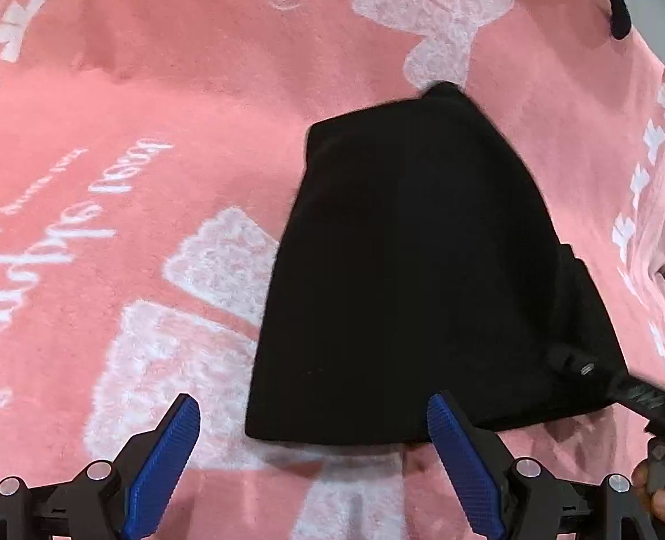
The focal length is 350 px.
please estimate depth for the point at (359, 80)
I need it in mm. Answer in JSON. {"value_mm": 425}
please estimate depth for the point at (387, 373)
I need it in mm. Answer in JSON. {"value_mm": 166}
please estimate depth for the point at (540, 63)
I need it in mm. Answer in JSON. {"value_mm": 439}
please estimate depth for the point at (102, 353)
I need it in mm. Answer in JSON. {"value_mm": 144}
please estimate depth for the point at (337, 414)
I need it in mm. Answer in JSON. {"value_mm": 156}
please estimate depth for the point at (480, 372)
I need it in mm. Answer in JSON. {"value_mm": 185}
